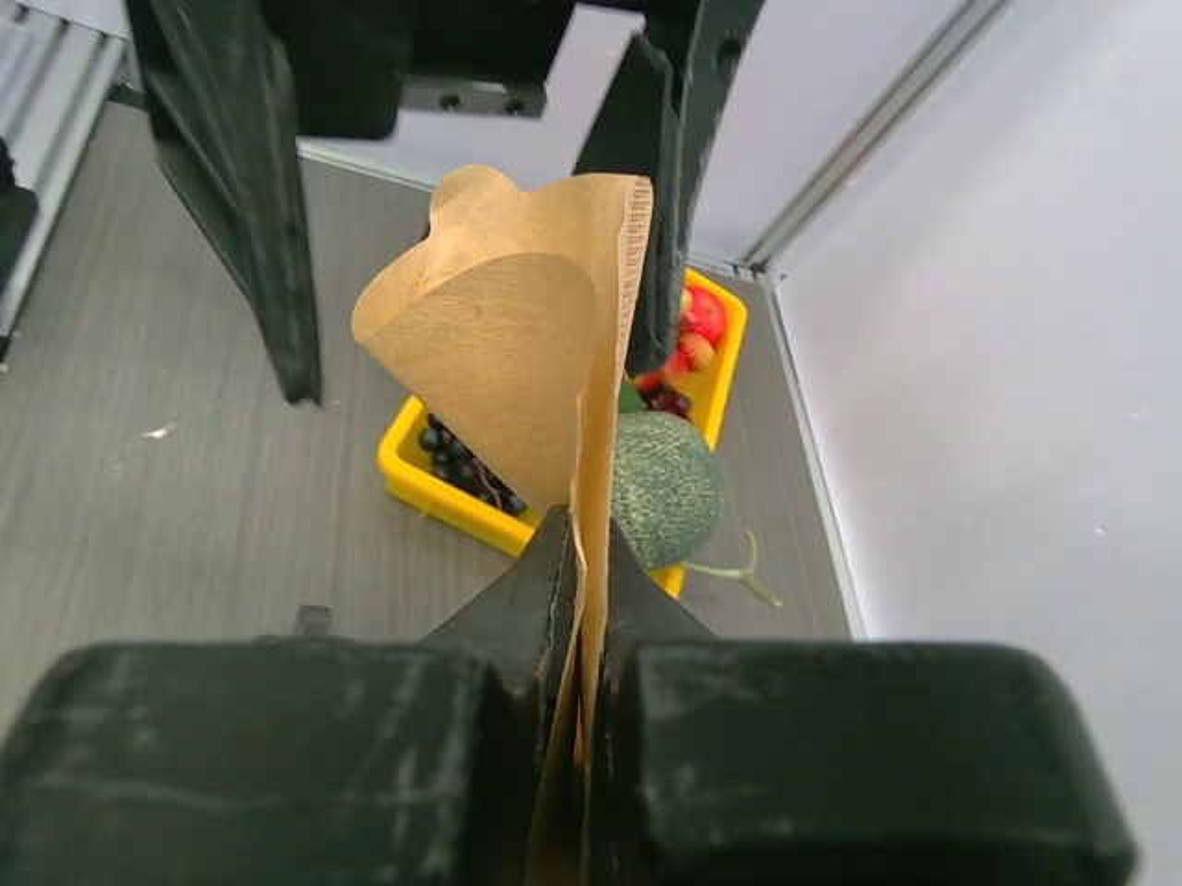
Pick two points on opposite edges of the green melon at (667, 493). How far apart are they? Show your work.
Real size ≈ 10.6 cm
Opposite edges: (667, 414), (667, 565)
Size in pixels = 565 − 414 = 151 px
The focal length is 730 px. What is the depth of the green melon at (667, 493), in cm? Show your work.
Depth = focal length × real size / size in pixels = 730 × 10.6 / 151 = 51.2 cm
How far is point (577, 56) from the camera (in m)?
0.703
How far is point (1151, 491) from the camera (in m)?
0.503
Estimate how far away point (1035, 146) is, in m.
0.622
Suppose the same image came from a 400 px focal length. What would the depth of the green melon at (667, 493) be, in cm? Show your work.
Depth = focal length × real size / size in pixels = 400 × 10.6 / 151 = 28.1 cm
